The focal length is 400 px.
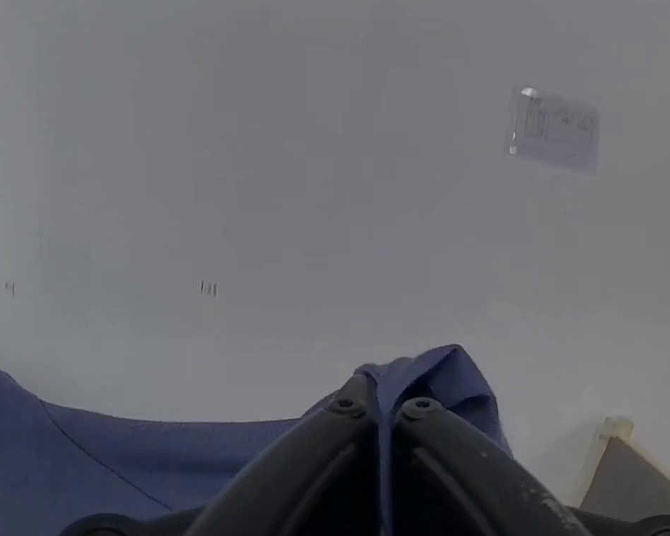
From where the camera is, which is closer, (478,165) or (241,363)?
(478,165)

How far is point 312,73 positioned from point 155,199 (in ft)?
1.481

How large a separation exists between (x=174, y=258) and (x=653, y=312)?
1.126 meters

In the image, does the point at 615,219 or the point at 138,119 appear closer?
the point at 615,219

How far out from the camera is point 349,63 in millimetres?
794

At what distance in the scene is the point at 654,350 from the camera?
0.773m

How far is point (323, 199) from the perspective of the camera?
82.3 cm

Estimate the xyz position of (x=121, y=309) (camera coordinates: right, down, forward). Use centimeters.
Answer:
(-50.9, 11.3, 88.6)

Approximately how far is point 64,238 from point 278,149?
0.608 meters

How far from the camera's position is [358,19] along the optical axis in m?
0.783

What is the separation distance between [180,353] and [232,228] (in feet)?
1.019

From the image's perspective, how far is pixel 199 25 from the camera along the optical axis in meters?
0.817

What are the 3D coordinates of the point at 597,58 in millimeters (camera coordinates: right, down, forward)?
(627, -492, 732)

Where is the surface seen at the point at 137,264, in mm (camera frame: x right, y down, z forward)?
(-458, 5, 873)

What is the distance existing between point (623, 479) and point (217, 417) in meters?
0.877

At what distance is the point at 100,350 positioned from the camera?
0.901m

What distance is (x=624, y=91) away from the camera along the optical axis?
73.1cm

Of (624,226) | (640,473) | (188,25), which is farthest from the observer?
(188,25)

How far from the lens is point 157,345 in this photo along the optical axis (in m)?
0.883

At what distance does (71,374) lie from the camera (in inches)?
36.15

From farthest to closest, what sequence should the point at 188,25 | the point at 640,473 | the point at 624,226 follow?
the point at 188,25 > the point at 624,226 > the point at 640,473

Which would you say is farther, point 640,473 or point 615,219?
point 615,219

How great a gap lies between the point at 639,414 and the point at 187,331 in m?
1.108
